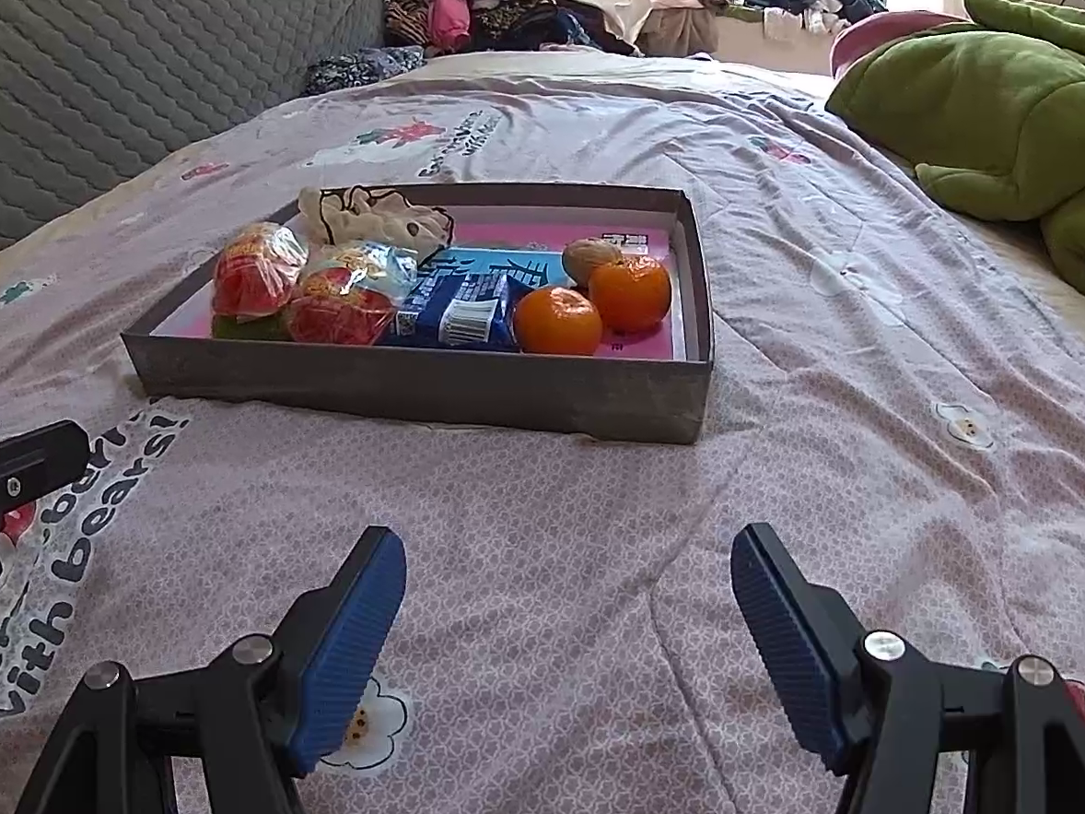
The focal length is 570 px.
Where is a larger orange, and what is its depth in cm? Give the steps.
Position in the image: (631, 291)
Edge pixels: (621, 261), (643, 331)
Span in pixels = sqrt((643 - 621)**2 + (331 - 261)**2) = 73 px
Real span ~ 3.6 cm
Distance from the camera = focal length * real span / span in pixels = 570 * 3.6 / 73 = 28.1 cm
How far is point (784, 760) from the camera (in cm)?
11.8
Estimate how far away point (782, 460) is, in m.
0.210
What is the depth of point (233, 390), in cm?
24.1
